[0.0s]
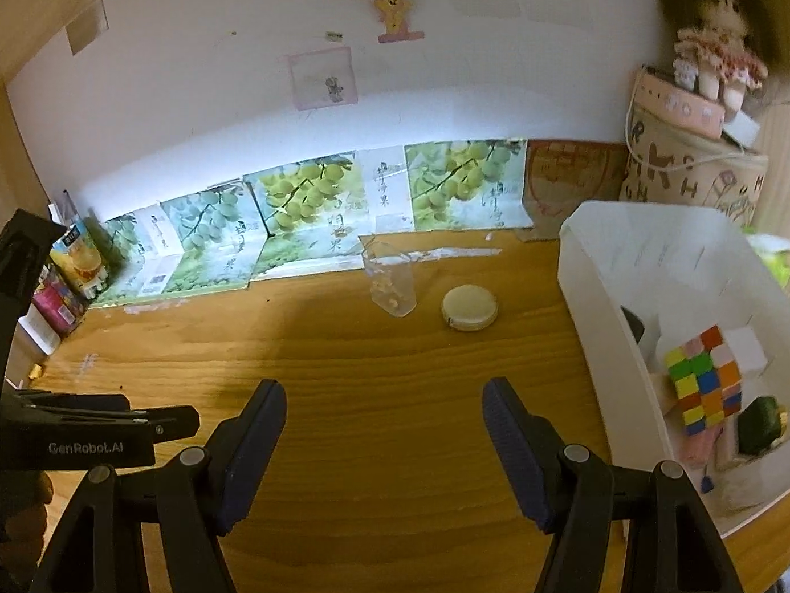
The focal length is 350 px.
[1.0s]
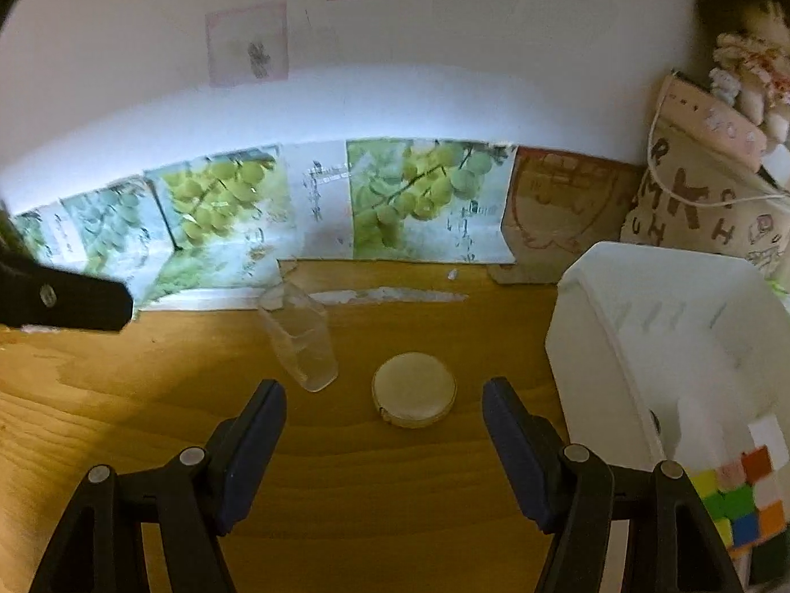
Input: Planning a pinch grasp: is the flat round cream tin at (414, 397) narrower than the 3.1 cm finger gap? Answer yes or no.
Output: No.
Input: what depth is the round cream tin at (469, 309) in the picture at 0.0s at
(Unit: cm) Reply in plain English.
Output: Its depth is about 32.3 cm.
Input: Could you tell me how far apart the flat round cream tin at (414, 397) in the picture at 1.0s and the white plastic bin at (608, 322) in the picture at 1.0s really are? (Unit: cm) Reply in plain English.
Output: The distance is about 12.1 cm.
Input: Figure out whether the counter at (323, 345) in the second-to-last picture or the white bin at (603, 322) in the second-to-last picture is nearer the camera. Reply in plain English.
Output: The white bin, I think.
